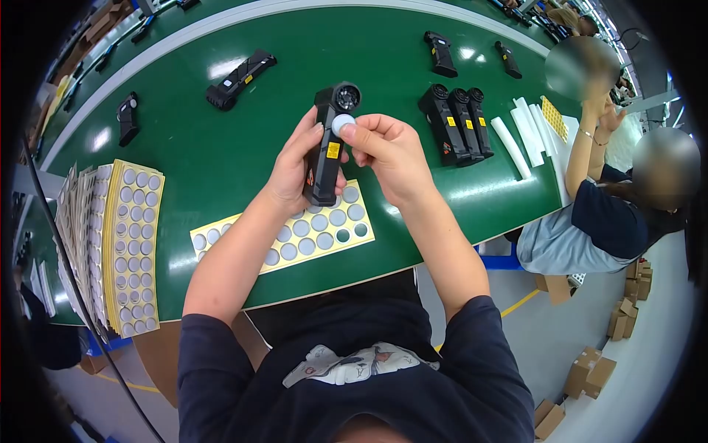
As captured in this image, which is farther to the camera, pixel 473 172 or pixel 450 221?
pixel 473 172

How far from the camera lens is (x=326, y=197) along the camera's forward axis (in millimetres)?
280

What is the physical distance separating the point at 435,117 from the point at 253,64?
38.1 cm

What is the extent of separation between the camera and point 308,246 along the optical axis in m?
0.364

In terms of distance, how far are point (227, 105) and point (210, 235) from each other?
0.253 m

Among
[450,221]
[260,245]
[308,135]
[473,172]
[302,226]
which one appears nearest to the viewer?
[308,135]

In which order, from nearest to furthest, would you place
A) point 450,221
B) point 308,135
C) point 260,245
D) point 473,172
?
1. point 308,135
2. point 450,221
3. point 260,245
4. point 473,172

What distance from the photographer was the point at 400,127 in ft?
0.823

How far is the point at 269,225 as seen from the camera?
302mm

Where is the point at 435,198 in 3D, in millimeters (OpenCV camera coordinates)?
(92, -36, 255)

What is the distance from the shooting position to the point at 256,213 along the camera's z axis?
0.929 feet

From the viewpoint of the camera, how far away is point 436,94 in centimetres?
34.1

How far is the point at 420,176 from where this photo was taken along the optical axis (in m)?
0.243

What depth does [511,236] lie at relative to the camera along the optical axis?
937 millimetres

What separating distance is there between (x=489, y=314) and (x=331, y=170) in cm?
30.4

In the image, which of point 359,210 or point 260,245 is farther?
point 359,210

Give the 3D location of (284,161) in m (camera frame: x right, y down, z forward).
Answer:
(-0.089, -0.084, 0.259)

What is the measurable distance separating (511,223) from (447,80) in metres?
0.375

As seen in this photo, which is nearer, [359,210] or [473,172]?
[359,210]

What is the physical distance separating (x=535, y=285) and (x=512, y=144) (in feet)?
4.748

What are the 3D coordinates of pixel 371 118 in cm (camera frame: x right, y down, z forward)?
(1.8, -13.5, 25.2)

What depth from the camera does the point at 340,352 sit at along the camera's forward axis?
391 mm

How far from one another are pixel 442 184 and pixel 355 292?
318mm
